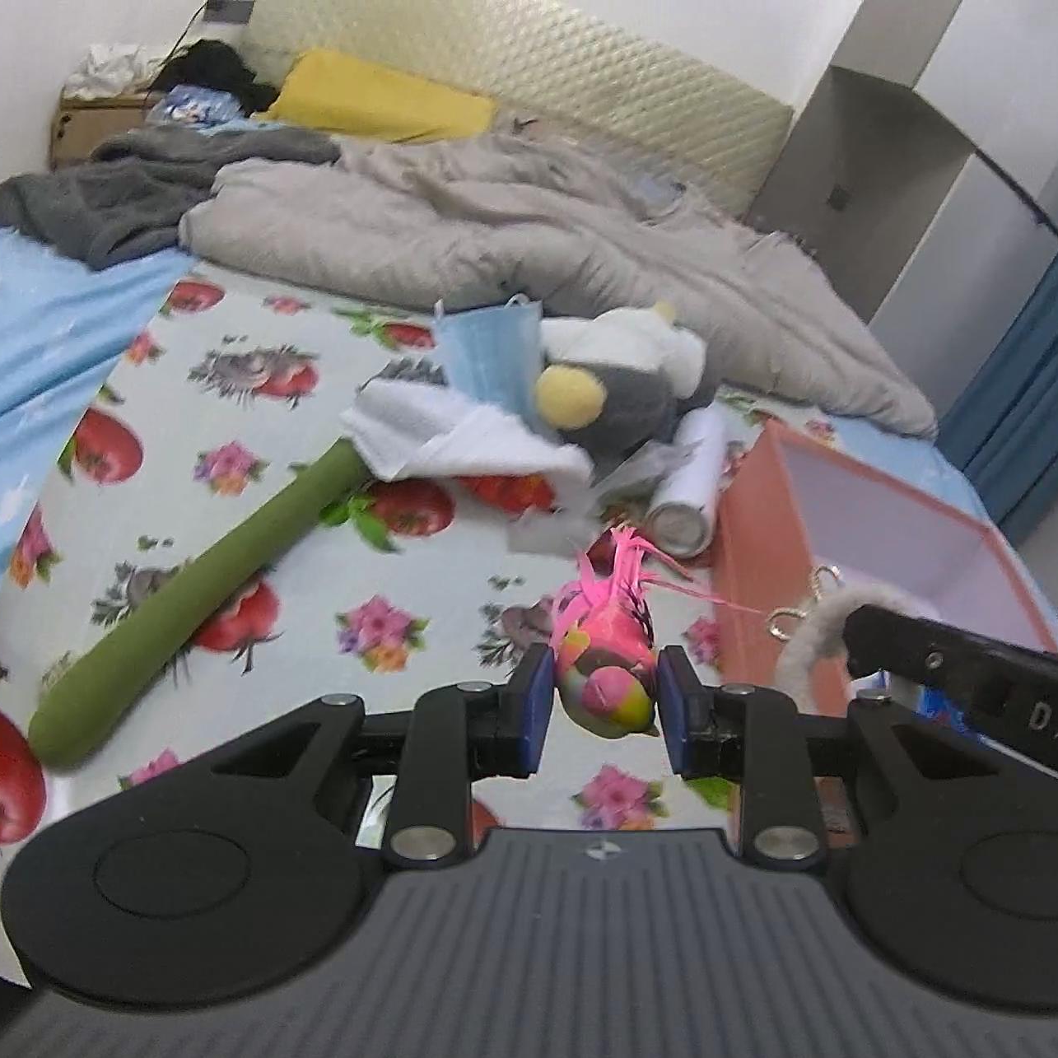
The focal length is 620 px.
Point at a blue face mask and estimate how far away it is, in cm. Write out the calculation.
Pixel: (486, 347)
Opposite edges: (442, 372), (543, 365)
Apparent size = sqrt((543 - 442)^2 + (372 - 365)^2) = 101 px
True size: about 8.3 cm
Depth = focal length * true size / apparent size = 620 * 8.3 / 101 = 51.0 cm
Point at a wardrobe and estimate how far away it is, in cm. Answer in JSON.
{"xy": [897, 149], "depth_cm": 182.0}
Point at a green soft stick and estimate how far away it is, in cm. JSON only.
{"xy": [189, 594], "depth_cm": 29.1}
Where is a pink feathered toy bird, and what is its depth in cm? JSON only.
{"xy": [609, 659], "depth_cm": 14.7}
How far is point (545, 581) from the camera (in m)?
0.453
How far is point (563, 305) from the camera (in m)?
0.737
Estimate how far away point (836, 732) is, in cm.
9.0
